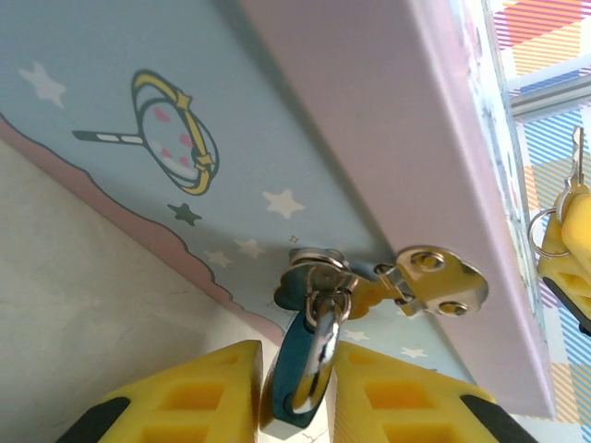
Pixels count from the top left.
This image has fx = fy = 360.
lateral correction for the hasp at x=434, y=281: right
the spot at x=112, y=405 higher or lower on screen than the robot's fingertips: lower
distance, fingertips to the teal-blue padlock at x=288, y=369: 2.0 cm
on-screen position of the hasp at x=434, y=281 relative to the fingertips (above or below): above
